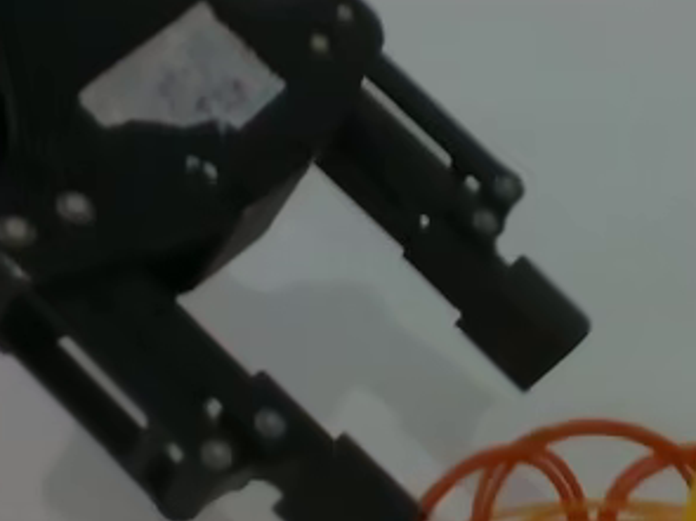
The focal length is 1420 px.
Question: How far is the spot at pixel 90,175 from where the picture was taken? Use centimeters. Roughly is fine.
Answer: The camera is 19 centimeters from the spot at pixel 90,175.

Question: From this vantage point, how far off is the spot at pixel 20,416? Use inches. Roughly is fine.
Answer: Depth: 12 inches.

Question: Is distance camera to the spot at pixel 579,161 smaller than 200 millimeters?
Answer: Nope

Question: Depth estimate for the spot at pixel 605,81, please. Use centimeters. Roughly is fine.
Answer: It's about 44 centimeters away.

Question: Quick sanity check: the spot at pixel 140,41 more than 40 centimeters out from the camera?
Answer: Nope

